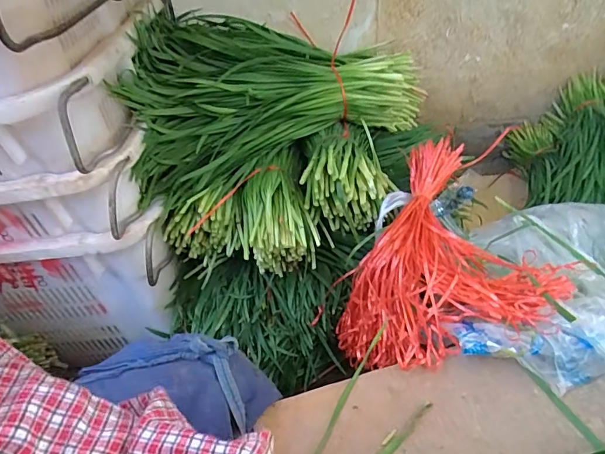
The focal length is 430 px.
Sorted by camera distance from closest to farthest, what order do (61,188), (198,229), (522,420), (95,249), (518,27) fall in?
1. (522,420)
2. (61,188)
3. (95,249)
4. (198,229)
5. (518,27)

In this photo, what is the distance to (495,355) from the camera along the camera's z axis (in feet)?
1.50

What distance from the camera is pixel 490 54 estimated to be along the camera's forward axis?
1.09m

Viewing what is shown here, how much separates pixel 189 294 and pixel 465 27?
900 millimetres

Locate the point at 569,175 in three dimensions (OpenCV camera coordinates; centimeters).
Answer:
(58.7, -11.3, 94.9)

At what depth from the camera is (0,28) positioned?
392 millimetres

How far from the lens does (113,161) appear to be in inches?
21.09

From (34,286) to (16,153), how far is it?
0.830 ft

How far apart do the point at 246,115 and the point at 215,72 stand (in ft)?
0.29

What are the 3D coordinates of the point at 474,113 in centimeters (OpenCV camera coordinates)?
(48.7, -32.0, 121.6)

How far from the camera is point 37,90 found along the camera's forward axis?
455 mm

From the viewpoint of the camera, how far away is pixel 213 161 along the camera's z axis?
636 millimetres

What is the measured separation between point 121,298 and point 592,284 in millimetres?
681

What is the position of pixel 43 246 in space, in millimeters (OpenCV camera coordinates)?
(-352, 27, 585)

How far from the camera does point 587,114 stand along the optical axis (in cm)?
102.6

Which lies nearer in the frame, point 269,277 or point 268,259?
point 268,259

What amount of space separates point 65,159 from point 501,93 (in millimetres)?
1087

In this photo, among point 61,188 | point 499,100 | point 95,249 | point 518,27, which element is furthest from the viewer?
point 499,100

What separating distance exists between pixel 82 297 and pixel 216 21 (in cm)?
54.5

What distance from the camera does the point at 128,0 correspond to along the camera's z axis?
2.315 ft

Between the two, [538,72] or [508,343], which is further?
[538,72]

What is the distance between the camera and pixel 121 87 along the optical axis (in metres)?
0.59

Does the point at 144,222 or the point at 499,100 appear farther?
the point at 499,100
